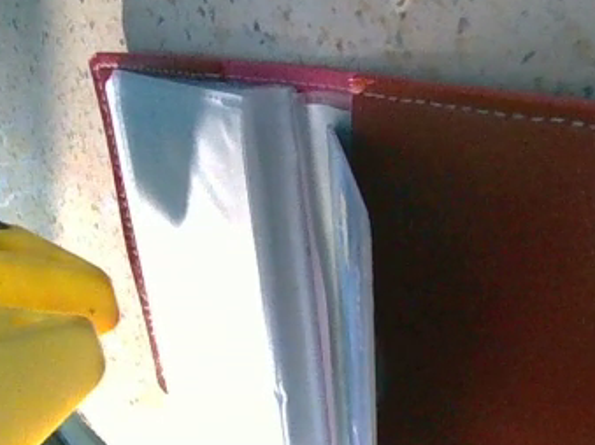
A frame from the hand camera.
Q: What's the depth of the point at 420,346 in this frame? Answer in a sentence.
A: It's about 11.2 cm away.
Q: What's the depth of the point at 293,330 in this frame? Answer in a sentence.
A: It's about 13.7 cm away.
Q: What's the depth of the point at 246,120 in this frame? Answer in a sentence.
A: It's about 12.8 cm away.
